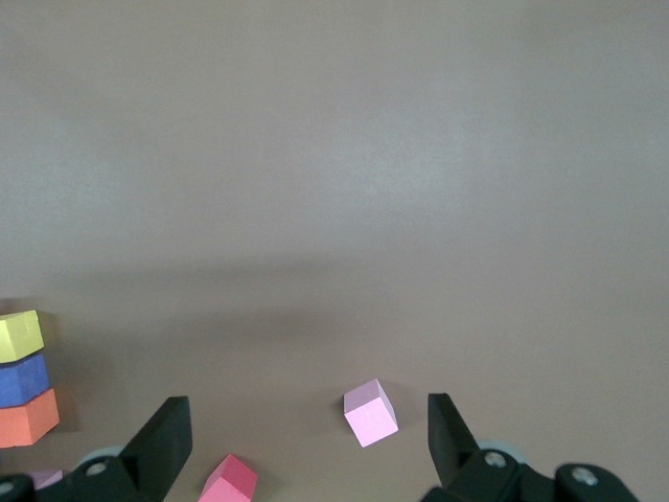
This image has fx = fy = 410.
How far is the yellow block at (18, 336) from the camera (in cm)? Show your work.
Actual span ≈ 6.5 cm
Edge pixels: (15, 314), (22, 357)
Span in pixels = √((22 - 15)² + (357 - 314)²) = 44 px
Distance from the camera = focal length · actual span / span in pixels = 410 · 6.5 / 44 = 60.6 cm
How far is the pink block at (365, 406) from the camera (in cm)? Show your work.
Actual span ≈ 8.1 cm
Edge pixels: (356, 388), (382, 438)
Span in pixels = √((382 - 356)² + (438 - 388)²) = 56 px
Distance from the camera = focal length · actual span / span in pixels = 410 · 8.1 / 56 = 59.3 cm
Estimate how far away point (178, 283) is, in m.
0.628
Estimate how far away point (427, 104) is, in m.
0.596
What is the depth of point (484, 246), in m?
0.619
